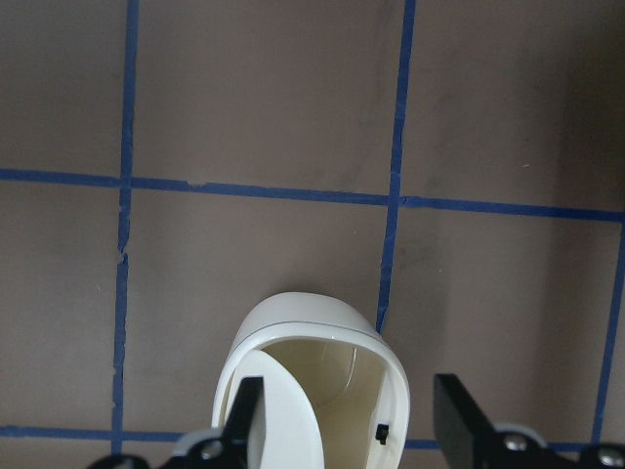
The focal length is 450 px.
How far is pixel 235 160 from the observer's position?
40.7cm

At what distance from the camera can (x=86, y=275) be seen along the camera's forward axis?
408 mm

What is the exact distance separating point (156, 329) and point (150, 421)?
90 millimetres

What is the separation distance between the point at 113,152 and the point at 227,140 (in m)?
0.099

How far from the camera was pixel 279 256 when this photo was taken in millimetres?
420

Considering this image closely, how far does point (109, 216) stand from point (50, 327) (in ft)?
0.385

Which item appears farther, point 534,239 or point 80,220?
point 534,239

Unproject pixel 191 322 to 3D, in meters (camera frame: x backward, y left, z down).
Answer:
(-0.421, 0.118, 0.085)

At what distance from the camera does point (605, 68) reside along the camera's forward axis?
42.3cm

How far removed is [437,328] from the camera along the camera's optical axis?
17.30 inches

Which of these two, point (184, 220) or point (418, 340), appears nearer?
point (184, 220)

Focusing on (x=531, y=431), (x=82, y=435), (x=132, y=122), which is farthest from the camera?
(x=531, y=431)

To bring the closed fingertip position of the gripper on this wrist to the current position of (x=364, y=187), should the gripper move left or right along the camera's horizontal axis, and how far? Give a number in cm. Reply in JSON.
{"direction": "right", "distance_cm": 3.2}

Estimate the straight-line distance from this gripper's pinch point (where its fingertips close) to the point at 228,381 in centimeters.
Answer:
15.4

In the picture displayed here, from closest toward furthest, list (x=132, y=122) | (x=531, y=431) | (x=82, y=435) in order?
(x=132, y=122) → (x=82, y=435) → (x=531, y=431)

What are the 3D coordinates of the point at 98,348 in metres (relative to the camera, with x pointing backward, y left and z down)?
(-0.416, 0.204, 0.108)

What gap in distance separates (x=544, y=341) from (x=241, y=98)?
37.5 centimetres

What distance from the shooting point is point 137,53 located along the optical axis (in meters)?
0.388

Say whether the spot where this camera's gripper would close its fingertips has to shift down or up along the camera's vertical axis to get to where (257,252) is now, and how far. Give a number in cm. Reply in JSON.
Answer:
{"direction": "up", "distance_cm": 4.1}

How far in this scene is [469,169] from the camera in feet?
1.393

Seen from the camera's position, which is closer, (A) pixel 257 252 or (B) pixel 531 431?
(A) pixel 257 252

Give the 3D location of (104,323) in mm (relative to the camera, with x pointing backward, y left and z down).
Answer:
(-414, 196, 85)

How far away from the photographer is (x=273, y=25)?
1.298 ft

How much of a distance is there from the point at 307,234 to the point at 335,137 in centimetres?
9.3

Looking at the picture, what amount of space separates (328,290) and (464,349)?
14.8 cm

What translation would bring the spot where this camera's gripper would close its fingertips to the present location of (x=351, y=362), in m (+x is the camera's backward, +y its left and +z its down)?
(-0.269, -0.020, 0.065)

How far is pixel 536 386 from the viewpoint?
45.4cm
